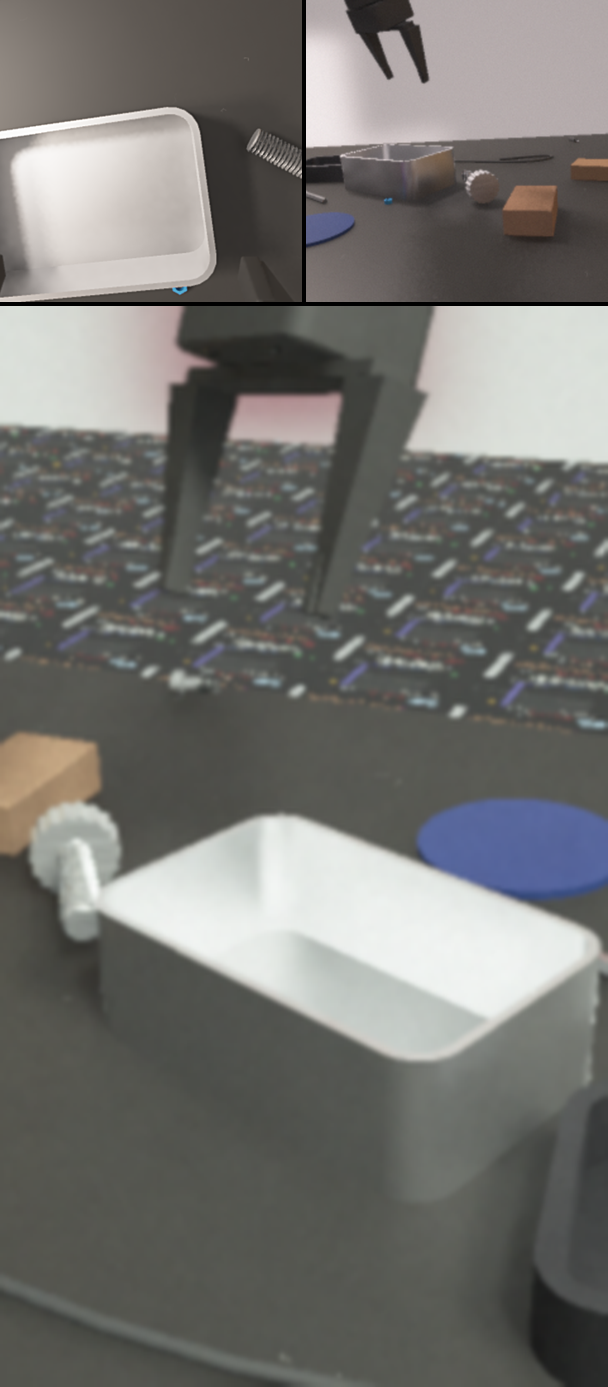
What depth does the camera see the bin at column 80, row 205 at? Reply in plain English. As far as I can tell, the bin at column 80, row 205 is 30.0 centimetres from the camera.
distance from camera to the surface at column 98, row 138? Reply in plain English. The estimated depth of the surface at column 98, row 138 from the camera is 29.5 centimetres.
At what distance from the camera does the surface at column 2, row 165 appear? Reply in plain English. From the viewpoint of this photo, the surface at column 2, row 165 is 30.1 centimetres away.
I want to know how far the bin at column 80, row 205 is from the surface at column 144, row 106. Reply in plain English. Straight-line distance, the bin at column 80, row 205 to the surface at column 144, row 106: 8.2 centimetres.
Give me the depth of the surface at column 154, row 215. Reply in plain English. The camera sees the surface at column 154, row 215 at a depth of 29.7 centimetres.
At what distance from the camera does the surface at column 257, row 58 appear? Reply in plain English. From the lens, the surface at column 257, row 58 is about 28.7 centimetres away.
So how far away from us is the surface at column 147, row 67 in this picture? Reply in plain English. The surface at column 147, row 67 has a depth from the camera of 29.3 centimetres.
